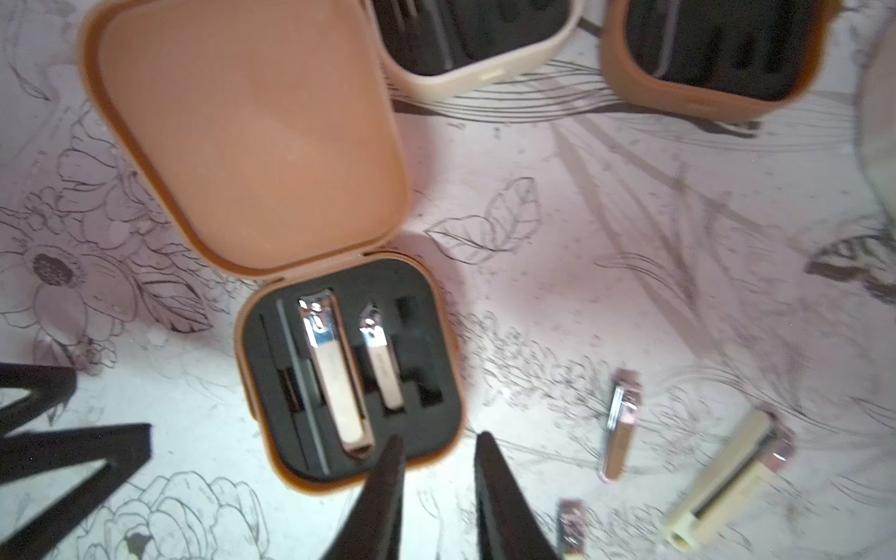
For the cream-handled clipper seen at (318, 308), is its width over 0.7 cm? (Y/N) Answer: Y
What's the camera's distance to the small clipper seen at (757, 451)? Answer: 17.0 cm, roughly.
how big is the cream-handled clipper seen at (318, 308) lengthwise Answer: Around 8.2 cm long.
